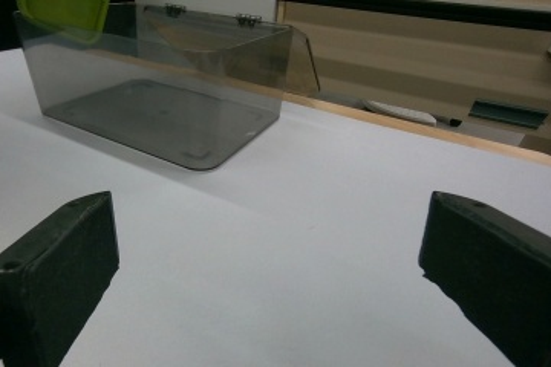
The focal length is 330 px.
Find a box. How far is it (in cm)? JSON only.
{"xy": [163, 78], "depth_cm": 24.6}
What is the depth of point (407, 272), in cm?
20.0
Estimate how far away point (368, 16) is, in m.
1.225
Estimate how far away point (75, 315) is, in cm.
7.2
